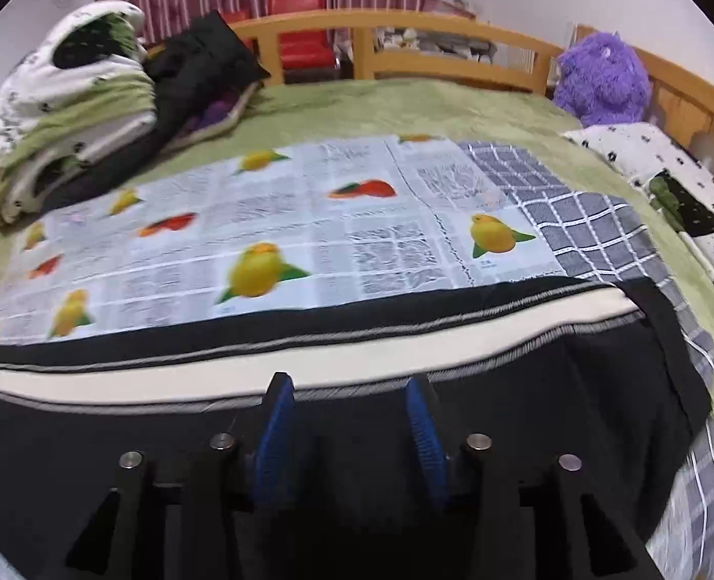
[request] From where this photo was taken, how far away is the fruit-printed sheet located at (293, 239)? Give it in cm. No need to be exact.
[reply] About 32cm.
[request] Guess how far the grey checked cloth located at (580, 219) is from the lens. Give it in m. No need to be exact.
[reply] The grey checked cloth located at (580, 219) sits about 0.32m away.
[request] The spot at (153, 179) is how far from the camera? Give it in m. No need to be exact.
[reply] I'd estimate 0.46m.
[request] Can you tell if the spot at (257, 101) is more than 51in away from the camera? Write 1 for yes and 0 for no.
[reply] 0
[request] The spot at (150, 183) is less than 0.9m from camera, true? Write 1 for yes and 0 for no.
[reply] 1
